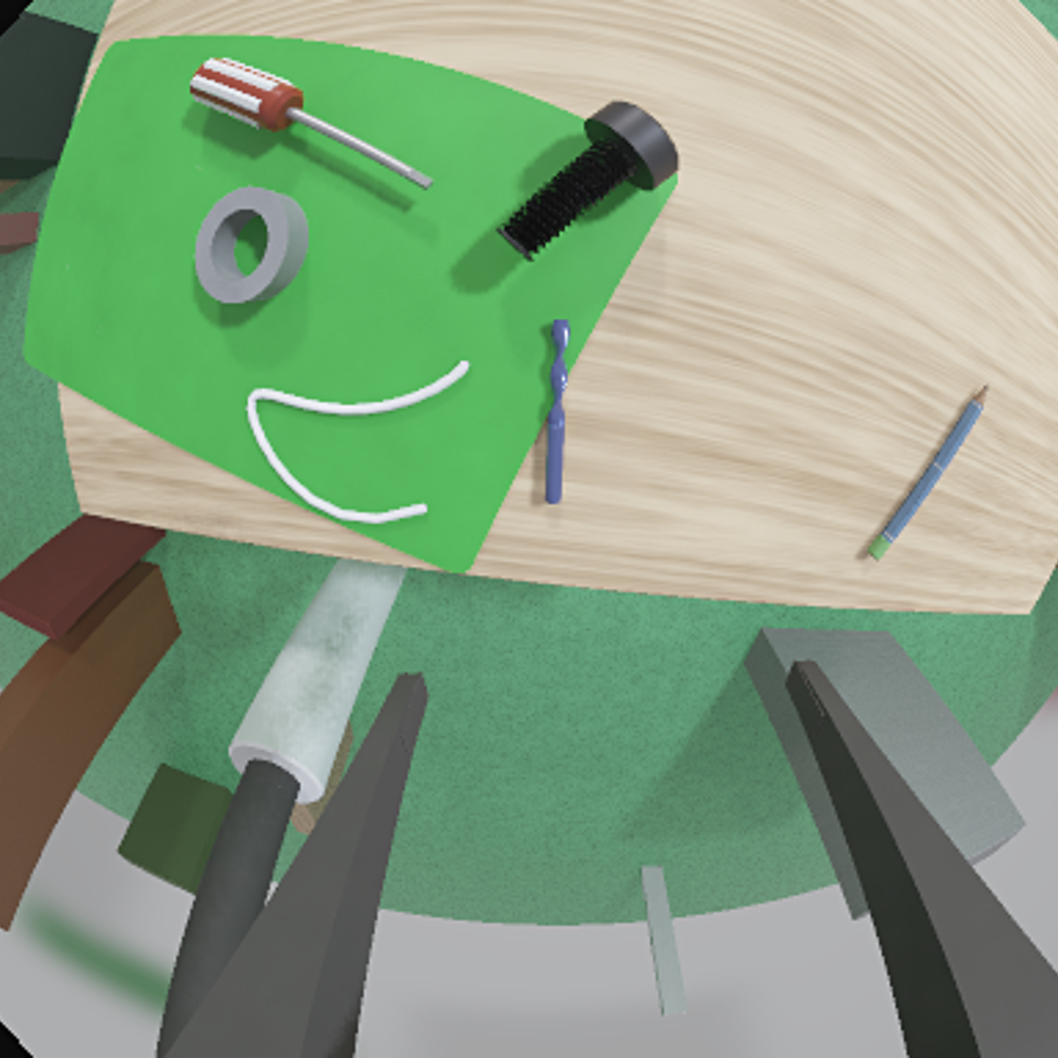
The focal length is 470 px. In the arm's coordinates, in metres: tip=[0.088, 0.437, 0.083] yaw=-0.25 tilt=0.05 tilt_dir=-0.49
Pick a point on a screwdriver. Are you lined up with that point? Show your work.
Screwdriver: pixel (276, 108)
Where the gripper would land: (579, 496)
Gap right in the picture ≈ -0.122 m
Gap up in the picture ≈ 0.192 m
Picture right, in the arm's axes = (cos(yaw), sin(yaw)) = (cos(-0.25), sin(-0.25)) = (0.969, -0.247)
Picture up, in the arm's axes = (-sin(yaw), cos(yaw)) = (0.247, 0.969)
Move = gap right × picture right + gap up × picture up = -0.122 × (0.969, -0.247) + 0.192 × (0.247, 0.969) = (-0.071, 0.216) m
Goal = tip + move = (0.088, 0.437) + (-0.071, 0.216) = (0.017, 0.653) m
Length of the move = √((-0.071)² + 0.216²) = 0.227 m
Lined up (within 0.02 m)? 0.227 ≥ 0.02, so no
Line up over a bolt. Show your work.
Bolt: pixel (596, 174)
Where the gripper would land: (579, 496)
Gap right in the picture ≈ 0.005 m
Gap up in the picture ≈ 0.139 m
Picture right, in the arm's axes = (cos(yaw), sin(yaw)) = (cos(-0.25), sin(-0.25)) = (0.969, -0.247)
Picture up, in the arm's axes = (-sin(yaw), cos(yaw)) = (0.247, 0.969)
Move = gap right × picture right + gap up × picture up = 0.005 × (0.969, -0.247) + 0.139 × (0.247, 0.969) = (0.039, 0.133) m
Goal = tip + move = (0.088, 0.437) + (0.039, 0.133) = (0.127, 0.570) m
Length of the move = √(0.039² + 0.133²) = 0.139 m
Already lined up (within 0.02 m)? 0.139 ≥ 0.02, so no
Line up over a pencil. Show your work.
Pencil: pixel (929, 475)
Where the gripper would land: (579, 496)
Gap right in the picture ≈ 0.208 m
Gap up in the picture ≈ 0.013 m
Picture right, in the arm's axes = (cos(yaw), sin(yaw)) = (cos(-0.25), sin(-0.25)) = (0.969, -0.247)
Picture up, in the arm's axes = (-sin(yaw), cos(yaw)) = (0.247, 0.969)
Move = gap right × picture right + gap up × picture up = 0.208 × (0.969, -0.247) + 0.013 × (0.247, 0.969) = (0.205, -0.039) m
Goal = tip + move = (0.088, 0.437) + (0.205, -0.039) = (0.293, 0.398) m
Length of the move = √(0.205² + (-0.039)²) = 0.209 m
Already lined up (within 0.02 m)? 0.209 ≥ 0.02, so no
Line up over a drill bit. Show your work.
Drill bit: pixel (557, 414)
Where the gripper would land: (579, 496)
Gap right in the picture ≈ -0.010 m
Gap up in the picture ≈ 0.042 m
Picture right, in the arm's axes = (cos(yaw), sin(yaw)) = (cos(-0.25), sin(-0.25)) = (0.969, -0.247)
Picture up, in the arm's axes = (-sin(yaw), cos(yaw)) = (0.247, 0.969)
Move = gap right × picture right + gap up × picture up = -0.010 × (0.969, -0.247) + 0.042 × (0.247, 0.969) = (0.001, 0.043) m
Goal = tip + move = (0.088, 0.437) + (0.001, 0.043) = (0.089, 0.480) m
Length of the move = √(0.001² + 0.043²) = 0.043 m
Already lined up (within 0.02 m)? 0.043 ≥ 0.02, so no
